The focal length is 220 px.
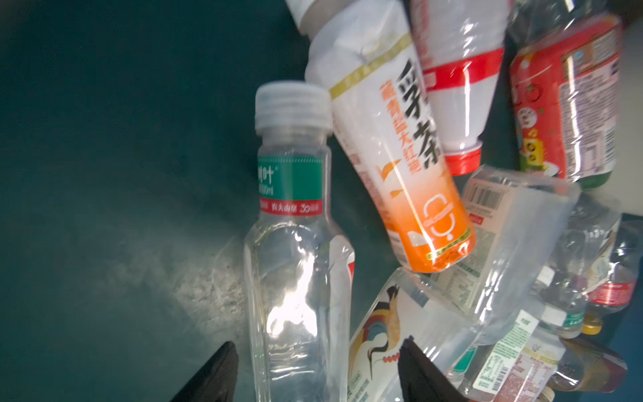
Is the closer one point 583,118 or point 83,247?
point 83,247

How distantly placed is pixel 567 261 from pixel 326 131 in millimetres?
298

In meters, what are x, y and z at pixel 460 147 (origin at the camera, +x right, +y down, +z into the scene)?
(0.106, -0.047, 0.168)

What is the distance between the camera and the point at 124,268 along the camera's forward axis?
0.134 meters

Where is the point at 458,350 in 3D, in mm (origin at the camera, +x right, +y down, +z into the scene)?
(96, 85, 152)

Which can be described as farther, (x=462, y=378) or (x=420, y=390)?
(x=462, y=378)

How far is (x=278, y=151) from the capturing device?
107 mm

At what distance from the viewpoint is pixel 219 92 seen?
131 millimetres

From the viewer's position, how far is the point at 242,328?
170 mm

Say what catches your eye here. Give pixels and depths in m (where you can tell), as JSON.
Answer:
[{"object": "crane-label bottle", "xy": [382, 330], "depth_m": 0.164}, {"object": "green neck band", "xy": [295, 180]}]

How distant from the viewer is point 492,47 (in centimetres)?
13.6

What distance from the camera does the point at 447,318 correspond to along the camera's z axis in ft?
0.492

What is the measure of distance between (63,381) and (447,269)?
0.888 ft

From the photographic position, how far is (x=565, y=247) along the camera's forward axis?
233mm

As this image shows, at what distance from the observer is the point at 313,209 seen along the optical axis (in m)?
0.114

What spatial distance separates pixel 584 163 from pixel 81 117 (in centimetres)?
34.7

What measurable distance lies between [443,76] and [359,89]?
73mm
